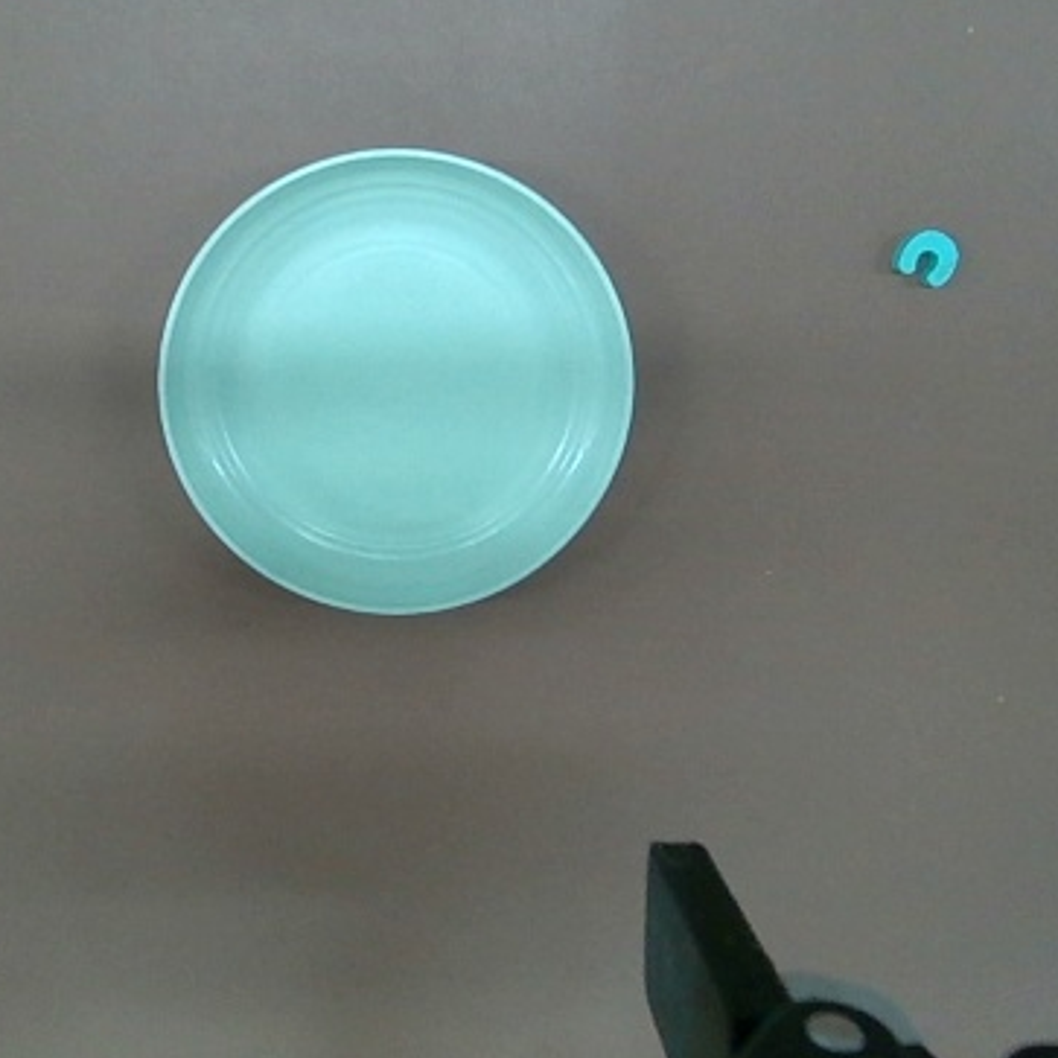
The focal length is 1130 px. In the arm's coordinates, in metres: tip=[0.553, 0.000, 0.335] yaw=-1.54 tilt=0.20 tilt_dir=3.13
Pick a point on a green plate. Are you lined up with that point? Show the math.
Green plate: at (394, 357)
Spot straight below the gripper: (368, 366)
Error right in the picture ≈ 0.011 m
Error up in the picture ≈ 0.004 m
Picture right, in the arm's axes = (cos(yaw), sin(yaw)) = (cos(-1.54), sin(-1.54)) = (0.031, -1.000)
Picture up, in the arm's axes = (-sin(yaw), cos(yaw)) = (1.000, 0.031)
Move = error right * picture right + error up * picture up = 0.011 * (0.031, -1.000) + 0.004 * (1.000, 0.031) = (0.004, -0.011) m
Target = tip + move = (0.553, 0.000) + (0.004, -0.011) = (0.557, -0.011) m
Length of the move = sqrt(0.004^2 + (-0.011)^2) = 0.012 m
Lined up (within 0.02 m)? 0.012 < 0.02, so yes
